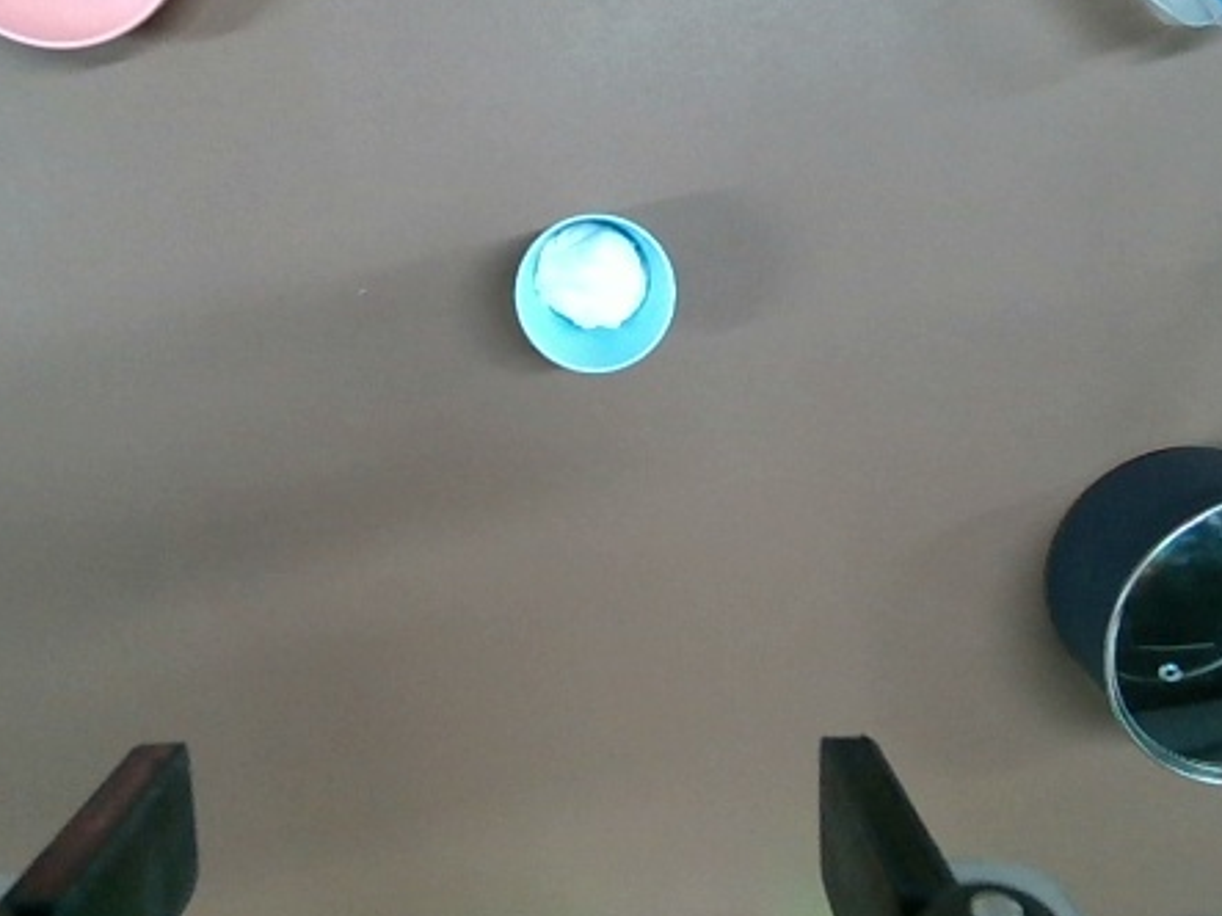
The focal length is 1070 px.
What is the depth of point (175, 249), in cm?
57.9
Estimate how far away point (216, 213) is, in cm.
57.5
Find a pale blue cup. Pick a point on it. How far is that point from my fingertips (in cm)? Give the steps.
Where the fingertips would meet: pixel (510, 754), depth ≈ 16.4 cm
Pale blue cup: pixel (577, 349), depth ≈ 57.4 cm
Forward = object depth − fingertip depth = 57.4 − 16.4 = 41.0 cm
Right of the fingertips ≈ 0.9 cm
Down from the fingertips ≈ -6.9 cm
Total distance = √(forward² + right² + down²) = √(41.0² + 0.9² + (-6.9)²) = 41.6 cm
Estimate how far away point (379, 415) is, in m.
0.605
